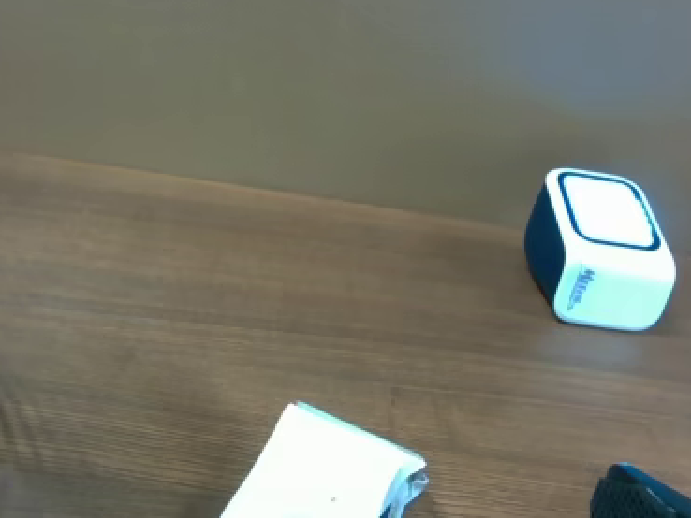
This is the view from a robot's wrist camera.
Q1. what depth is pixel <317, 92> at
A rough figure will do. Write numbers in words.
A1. Fifty-eight centimetres

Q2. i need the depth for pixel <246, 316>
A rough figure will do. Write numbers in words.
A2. Forty-three centimetres

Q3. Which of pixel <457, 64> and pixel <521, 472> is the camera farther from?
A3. Pixel <457, 64>

